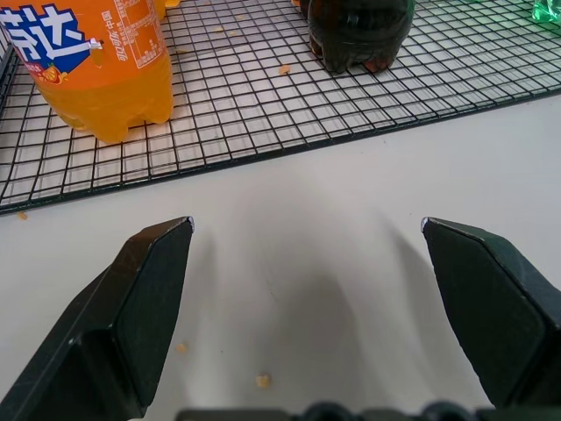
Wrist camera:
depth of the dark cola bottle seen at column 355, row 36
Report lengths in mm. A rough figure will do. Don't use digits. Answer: one hundred ninety-four millimetres
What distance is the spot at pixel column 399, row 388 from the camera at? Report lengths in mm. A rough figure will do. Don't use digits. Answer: one hundred seven millimetres
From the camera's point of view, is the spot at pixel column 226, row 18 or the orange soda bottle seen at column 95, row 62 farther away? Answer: the spot at pixel column 226, row 18
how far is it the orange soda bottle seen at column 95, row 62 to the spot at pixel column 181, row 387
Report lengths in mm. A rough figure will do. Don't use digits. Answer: one hundred thirty-four millimetres
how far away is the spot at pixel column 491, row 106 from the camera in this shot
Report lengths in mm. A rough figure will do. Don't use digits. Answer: two hundred three millimetres
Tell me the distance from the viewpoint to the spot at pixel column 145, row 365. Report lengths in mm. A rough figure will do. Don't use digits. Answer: sixty-nine millimetres
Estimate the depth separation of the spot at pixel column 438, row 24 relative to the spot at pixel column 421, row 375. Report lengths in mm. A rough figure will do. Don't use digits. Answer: one hundred sixty-four millimetres
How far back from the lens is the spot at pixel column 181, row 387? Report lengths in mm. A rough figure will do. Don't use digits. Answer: one hundred seven millimetres
